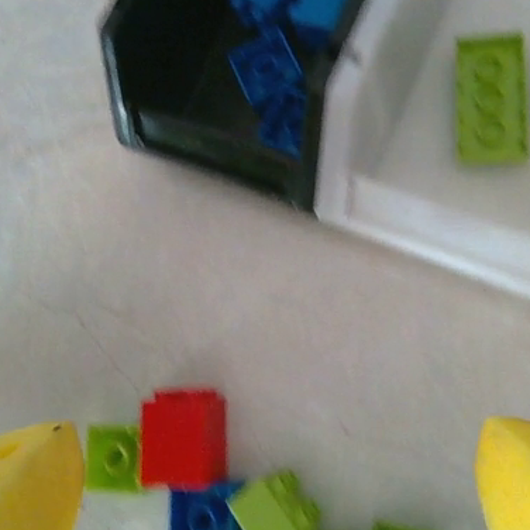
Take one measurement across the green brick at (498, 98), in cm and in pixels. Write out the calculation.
Actual size ≈ 3.1 cm
Endpoints: (457, 100), (526, 98)
Apparent size = √((526 - 457)² + (100 - 98)²) = 69 px
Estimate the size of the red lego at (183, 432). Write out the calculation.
Actual size ≈ 4.4 cm
Endpoints: (183, 389), (183, 489)
Apparent size = 489 - 389 = 100 px
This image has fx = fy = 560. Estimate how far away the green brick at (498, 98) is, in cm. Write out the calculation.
Distance from the camera = focal length · actual size / apparent size = 560 · 3.1 / 69 = 25.2 cm
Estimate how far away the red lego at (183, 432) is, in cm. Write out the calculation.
Distance from the camera = focal length · actual size / apparent size = 560 · 4.4 / 100 = 24.6 cm
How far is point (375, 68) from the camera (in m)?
0.226
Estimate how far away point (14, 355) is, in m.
0.327
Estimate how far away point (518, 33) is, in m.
0.261
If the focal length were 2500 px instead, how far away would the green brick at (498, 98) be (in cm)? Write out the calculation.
Distance from the camera = focal length · actual size / apparent size = 2500 · 3.1 / 69 = 112.3 cm
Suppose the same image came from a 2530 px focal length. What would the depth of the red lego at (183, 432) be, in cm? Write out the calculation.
Distance from the camera = focal length · actual size / apparent size = 2530 · 4.4 / 100 = 111.3 cm
